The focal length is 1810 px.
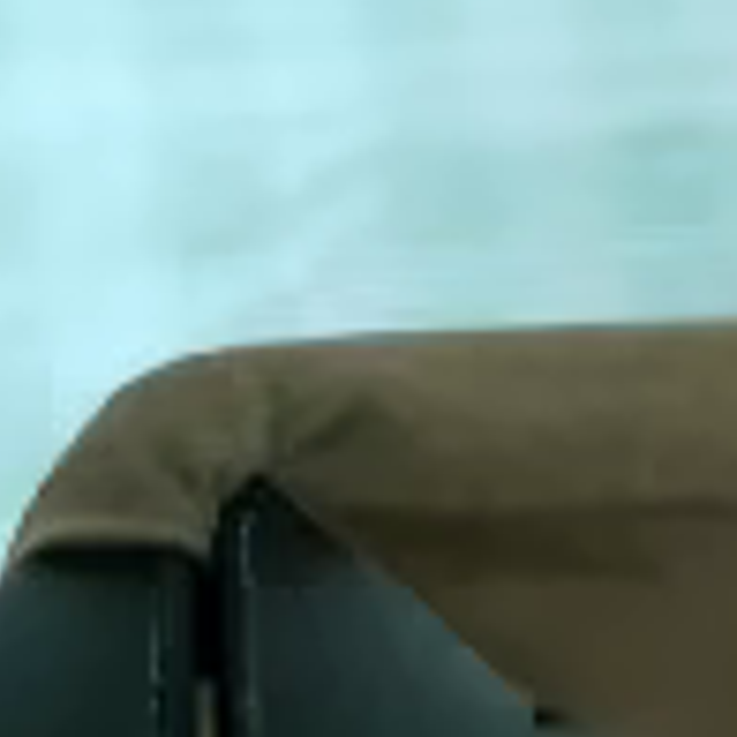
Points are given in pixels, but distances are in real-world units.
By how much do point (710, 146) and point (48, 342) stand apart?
0.231 meters

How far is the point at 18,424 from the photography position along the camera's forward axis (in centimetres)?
54.4

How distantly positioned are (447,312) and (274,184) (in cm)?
6.9

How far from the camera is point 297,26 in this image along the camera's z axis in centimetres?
59.9

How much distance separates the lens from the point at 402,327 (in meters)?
0.575

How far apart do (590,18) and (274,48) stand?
11.0 cm

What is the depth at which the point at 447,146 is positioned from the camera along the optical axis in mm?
596

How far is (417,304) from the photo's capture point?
578 mm

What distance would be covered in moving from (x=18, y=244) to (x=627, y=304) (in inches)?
7.73

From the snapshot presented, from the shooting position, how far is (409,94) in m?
0.599

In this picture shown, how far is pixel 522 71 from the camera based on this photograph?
609mm

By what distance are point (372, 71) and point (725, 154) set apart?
0.400ft

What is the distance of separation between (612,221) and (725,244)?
0.038 meters

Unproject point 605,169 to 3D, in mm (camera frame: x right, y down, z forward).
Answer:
(78, -66, 603)

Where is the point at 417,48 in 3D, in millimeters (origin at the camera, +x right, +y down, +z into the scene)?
(16, -107, 604)

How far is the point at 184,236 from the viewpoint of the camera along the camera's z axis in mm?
571

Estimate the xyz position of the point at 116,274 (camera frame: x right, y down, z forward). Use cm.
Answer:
(-7.9, -2.9, 56.3)

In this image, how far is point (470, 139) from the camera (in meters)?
0.598
